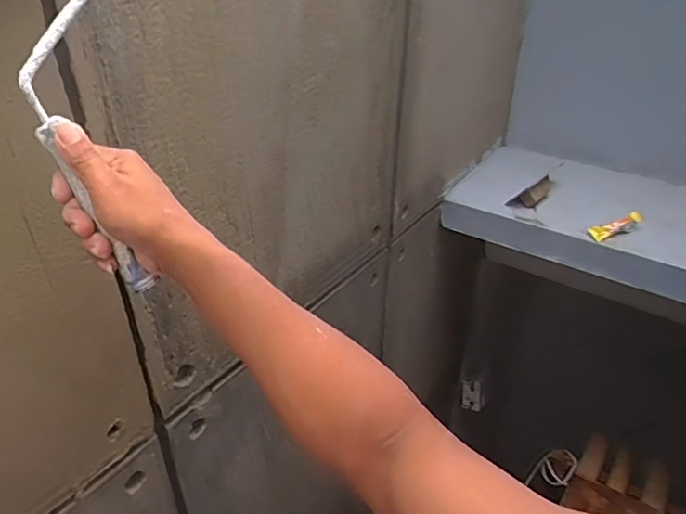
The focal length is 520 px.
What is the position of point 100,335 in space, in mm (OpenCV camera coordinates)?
(-279, 90, 584)

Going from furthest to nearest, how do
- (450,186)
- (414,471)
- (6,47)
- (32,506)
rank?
1. (450,186)
2. (32,506)
3. (6,47)
4. (414,471)

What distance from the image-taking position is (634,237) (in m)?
1.178

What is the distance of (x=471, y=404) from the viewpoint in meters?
2.136

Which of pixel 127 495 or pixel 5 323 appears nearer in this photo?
pixel 5 323

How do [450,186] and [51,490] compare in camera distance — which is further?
[450,186]

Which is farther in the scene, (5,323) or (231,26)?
(231,26)

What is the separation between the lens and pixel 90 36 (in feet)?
1.545

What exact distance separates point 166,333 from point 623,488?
1.682m

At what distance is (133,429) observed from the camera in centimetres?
68.0

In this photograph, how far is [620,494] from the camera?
1.668m

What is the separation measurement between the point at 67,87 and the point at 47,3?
7.1 cm

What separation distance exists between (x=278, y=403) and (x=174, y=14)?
41.0cm

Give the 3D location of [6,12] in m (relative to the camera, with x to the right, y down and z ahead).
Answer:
(-0.274, -0.199, 0.407)

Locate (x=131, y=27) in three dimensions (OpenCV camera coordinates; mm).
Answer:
(-209, -226, 503)

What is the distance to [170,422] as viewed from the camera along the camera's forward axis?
2.429 ft

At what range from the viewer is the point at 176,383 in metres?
0.728

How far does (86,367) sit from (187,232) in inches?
12.13

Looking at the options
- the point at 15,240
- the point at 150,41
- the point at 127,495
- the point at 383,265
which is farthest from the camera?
the point at 383,265

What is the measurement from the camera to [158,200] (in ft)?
1.239

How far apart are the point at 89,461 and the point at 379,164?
2.189ft

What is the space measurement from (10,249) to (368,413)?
14.26 inches

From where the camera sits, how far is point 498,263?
5.727 feet
